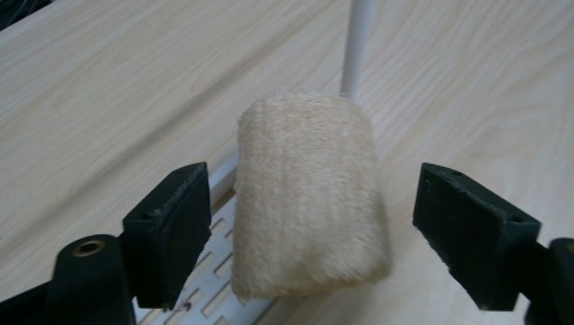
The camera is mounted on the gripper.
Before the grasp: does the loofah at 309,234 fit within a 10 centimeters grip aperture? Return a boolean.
true
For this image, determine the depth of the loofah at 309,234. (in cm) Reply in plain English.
Relative to the camera, the loofah at 309,234 sits at a depth of 9.7 centimeters.
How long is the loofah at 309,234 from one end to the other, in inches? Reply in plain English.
Judging from the image, the loofah at 309,234 is about 2.9 inches long.
